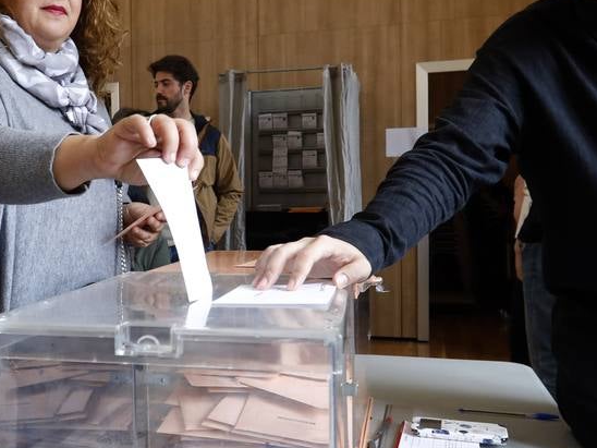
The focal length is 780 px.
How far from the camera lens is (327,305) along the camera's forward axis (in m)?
0.70

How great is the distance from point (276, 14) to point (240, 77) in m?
0.54

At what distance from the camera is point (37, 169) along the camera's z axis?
915 millimetres

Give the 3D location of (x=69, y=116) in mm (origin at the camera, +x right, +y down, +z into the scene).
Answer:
(-391, -182, 1303)

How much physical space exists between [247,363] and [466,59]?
5.10m

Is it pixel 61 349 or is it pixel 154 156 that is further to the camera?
pixel 154 156

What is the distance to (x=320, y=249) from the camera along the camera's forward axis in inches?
37.1

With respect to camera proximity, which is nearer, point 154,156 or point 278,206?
point 154,156

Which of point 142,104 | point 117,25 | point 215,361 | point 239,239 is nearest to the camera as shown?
point 215,361

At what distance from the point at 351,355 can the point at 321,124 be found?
15.6ft

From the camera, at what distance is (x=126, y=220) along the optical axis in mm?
1501

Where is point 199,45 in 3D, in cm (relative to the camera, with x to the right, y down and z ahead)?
(-74, -131, 580)

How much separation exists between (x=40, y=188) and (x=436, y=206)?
1.98 ft

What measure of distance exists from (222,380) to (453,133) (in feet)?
2.50

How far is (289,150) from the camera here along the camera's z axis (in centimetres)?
547

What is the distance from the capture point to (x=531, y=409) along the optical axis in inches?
55.5

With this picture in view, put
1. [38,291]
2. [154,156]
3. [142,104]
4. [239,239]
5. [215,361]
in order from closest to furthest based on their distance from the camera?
[215,361], [154,156], [38,291], [239,239], [142,104]

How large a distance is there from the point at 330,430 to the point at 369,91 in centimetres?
506

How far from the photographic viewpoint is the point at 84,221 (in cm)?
128

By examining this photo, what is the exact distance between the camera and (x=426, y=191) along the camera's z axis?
47.9 inches

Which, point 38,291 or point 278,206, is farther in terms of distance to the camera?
point 278,206

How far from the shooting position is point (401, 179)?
1.22m

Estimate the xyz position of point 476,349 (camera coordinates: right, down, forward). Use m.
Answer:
(1.11, 0.80, 5.01)
